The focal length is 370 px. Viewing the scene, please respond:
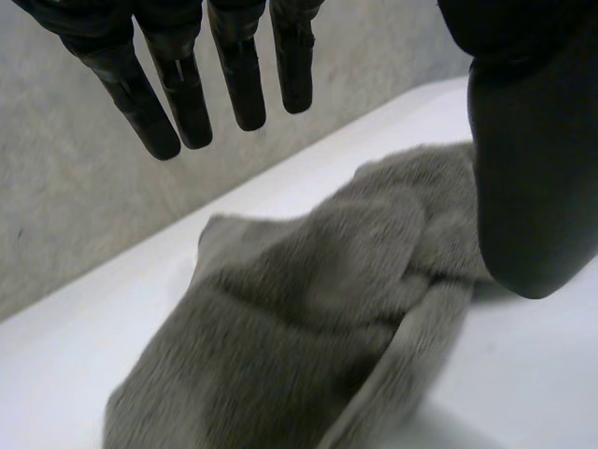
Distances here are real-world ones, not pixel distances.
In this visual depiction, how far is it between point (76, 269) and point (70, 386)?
0.329 meters

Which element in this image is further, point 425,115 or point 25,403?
point 425,115

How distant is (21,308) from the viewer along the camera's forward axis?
546 millimetres

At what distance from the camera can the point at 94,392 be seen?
11.03 inches

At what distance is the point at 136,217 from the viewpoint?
0.613 meters

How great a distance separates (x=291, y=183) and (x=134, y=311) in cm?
28.0

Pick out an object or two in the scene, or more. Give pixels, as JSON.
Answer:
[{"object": "towel", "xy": [308, 317]}]

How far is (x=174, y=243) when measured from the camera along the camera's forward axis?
0.515 meters

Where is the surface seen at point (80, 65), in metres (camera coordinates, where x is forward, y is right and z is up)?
(0.535, -0.322, 0.238)

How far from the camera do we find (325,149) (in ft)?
2.136

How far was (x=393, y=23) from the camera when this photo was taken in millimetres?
827

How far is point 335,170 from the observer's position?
0.520 m

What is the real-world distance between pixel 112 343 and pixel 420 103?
617mm

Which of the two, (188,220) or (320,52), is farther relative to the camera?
(320,52)

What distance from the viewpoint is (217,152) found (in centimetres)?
66.6

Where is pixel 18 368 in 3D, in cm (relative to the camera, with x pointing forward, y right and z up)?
(36.3, -28.1, -14.0)

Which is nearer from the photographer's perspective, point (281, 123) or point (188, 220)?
point (188, 220)

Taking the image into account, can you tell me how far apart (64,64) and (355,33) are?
1.811 ft
